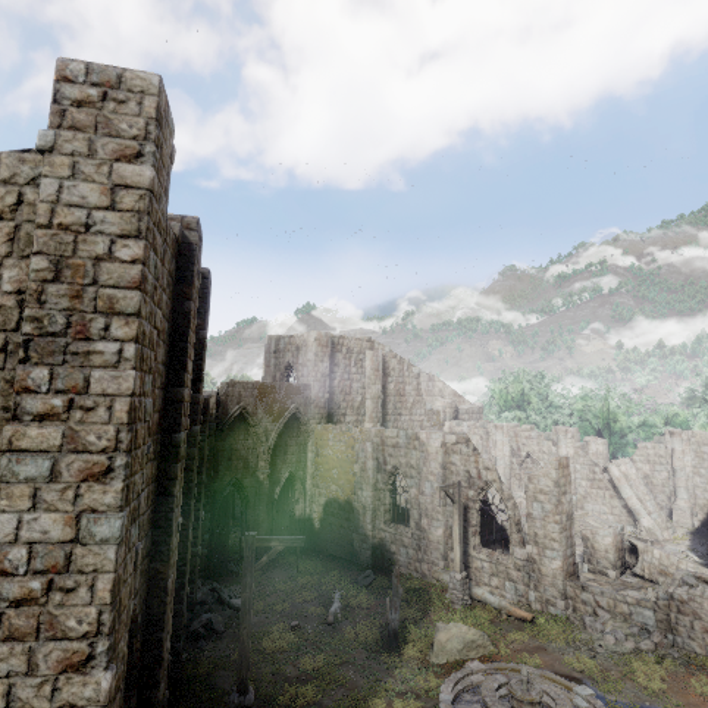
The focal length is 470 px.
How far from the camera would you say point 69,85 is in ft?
18.7

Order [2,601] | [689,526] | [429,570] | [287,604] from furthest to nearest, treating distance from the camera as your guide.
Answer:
[689,526] > [429,570] > [287,604] > [2,601]

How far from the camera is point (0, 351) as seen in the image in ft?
18.5

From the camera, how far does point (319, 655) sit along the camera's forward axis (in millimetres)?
16005

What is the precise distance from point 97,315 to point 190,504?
1020 centimetres

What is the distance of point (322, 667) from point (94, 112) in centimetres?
1602

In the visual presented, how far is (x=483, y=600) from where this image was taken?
1984 centimetres

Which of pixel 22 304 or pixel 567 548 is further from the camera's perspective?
pixel 567 548

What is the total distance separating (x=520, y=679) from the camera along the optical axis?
12.7 metres

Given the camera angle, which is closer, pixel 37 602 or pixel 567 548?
pixel 37 602

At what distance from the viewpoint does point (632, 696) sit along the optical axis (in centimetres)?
1370

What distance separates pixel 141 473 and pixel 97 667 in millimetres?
2174

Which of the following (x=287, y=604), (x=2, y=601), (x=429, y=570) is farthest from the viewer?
(x=429, y=570)

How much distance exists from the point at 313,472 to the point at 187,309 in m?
21.2

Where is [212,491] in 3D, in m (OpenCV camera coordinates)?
(-7.37, 7.00, 24.89)

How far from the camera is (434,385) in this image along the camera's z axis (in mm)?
47582

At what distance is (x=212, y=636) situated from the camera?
18.0 m

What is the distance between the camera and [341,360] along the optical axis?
3257 cm

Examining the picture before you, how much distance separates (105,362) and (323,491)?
25030 millimetres

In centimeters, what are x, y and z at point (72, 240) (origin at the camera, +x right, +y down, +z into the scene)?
(-351, -143, 564)

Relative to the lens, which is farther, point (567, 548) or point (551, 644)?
point (567, 548)

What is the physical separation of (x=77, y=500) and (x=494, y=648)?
602 inches

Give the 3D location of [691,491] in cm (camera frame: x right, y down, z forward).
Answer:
(2183, 874, 3213)
